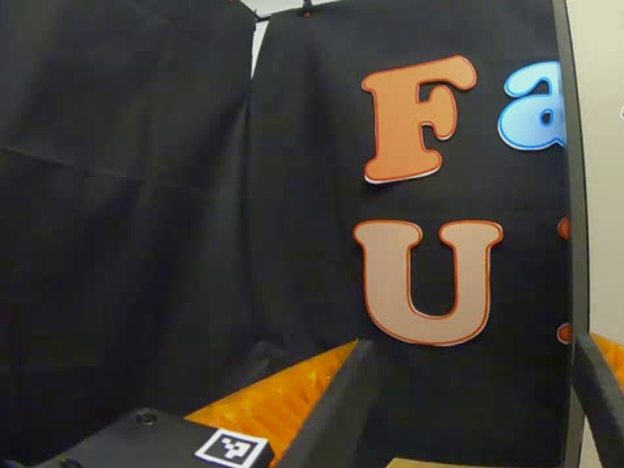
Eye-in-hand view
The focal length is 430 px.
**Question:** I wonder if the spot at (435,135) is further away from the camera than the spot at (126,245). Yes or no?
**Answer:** yes

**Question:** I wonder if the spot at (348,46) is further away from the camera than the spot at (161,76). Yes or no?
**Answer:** yes

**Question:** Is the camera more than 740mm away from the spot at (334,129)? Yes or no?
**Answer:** yes

